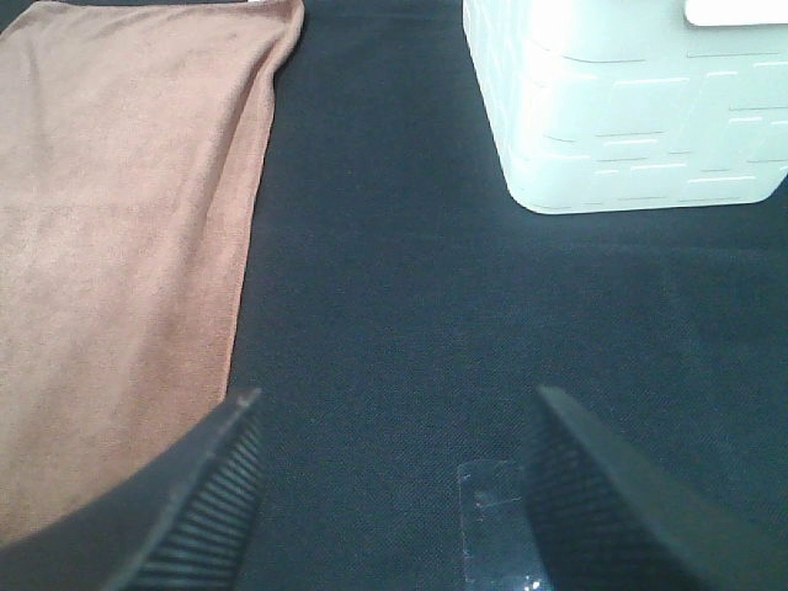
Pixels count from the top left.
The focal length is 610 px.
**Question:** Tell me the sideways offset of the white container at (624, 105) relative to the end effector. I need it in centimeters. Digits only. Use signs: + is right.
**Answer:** +13.7

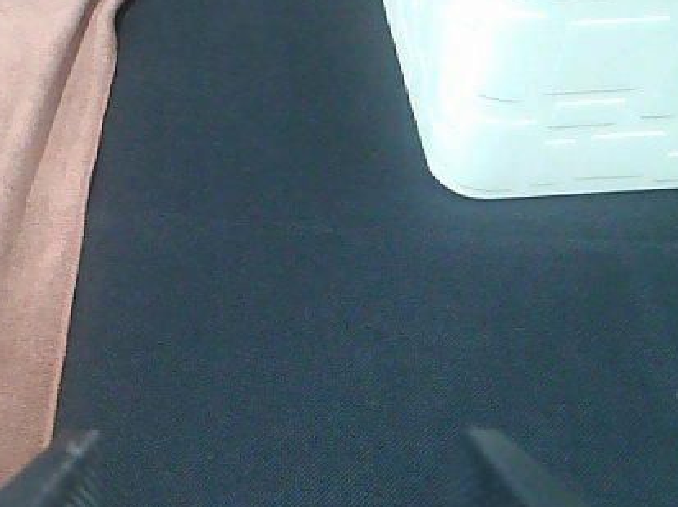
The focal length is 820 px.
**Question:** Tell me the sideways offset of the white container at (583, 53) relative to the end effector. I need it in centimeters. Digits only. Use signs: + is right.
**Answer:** +13.7

